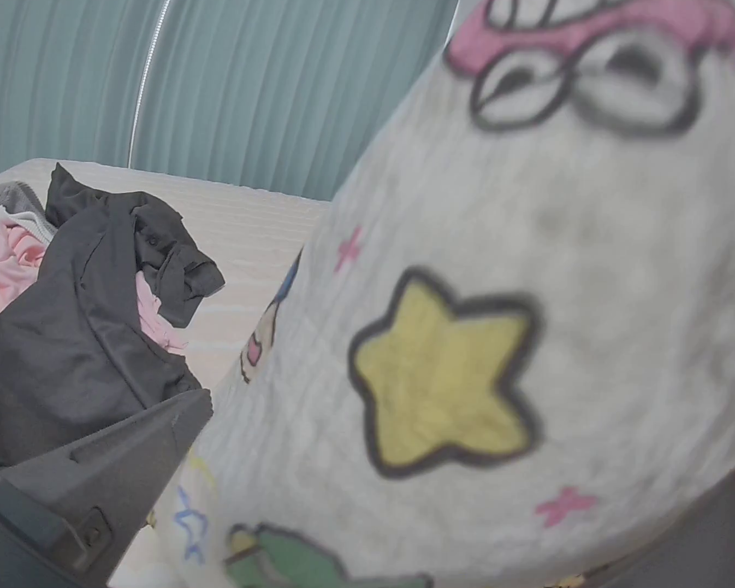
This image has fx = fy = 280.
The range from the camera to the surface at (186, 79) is eighty-nine centimetres.
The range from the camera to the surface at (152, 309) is twenty-seven centimetres.
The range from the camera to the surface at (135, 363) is nineteen centimetres.
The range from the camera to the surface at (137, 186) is sixty-six centimetres.
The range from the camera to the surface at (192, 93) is ninety-four centimetres.
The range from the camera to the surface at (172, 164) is one hundred seven centimetres.
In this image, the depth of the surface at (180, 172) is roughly one hundred eleven centimetres.
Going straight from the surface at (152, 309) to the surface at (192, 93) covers one hundred twenty-seven centimetres.
